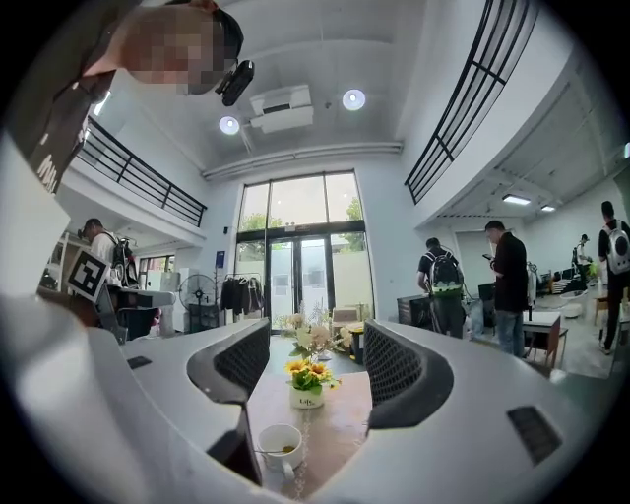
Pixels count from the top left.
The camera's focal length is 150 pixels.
Input: How far off is the surface at (267, 377) from whoever took this picture?
(A) 52 cm (B) 12 cm (C) 25 cm (D) 110 cm
Output: A
Input: What's the camera's distance to the surface at (409, 139)?
(A) 280 cm (B) 133 cm (C) 592 cm
Output: A
Input: Of the two, the surface at (200, 172) and the surface at (409, 232), which is closest to the camera?
(A) the surface at (409, 232) (B) the surface at (200, 172)
Output: A
Input: Along the viewing direction, how far away is the surface at (410, 192)?
(A) 224 cm (B) 317 cm
Output: B
Input: Please tell me the depth of the surface at (279, 301) as seen from the camera.
(A) 1353 cm (B) 666 cm (C) 161 cm (D) 328 cm
Output: D
Input: Give the depth of the surface at (310, 278) relative to the camera.
(A) 2104 cm (B) 617 cm (C) 1140 cm (D) 334 cm
Output: D
Input: How far is the surface at (267, 377) located from the surface at (200, 172)?
(A) 541 cm (B) 812 cm
Output: A
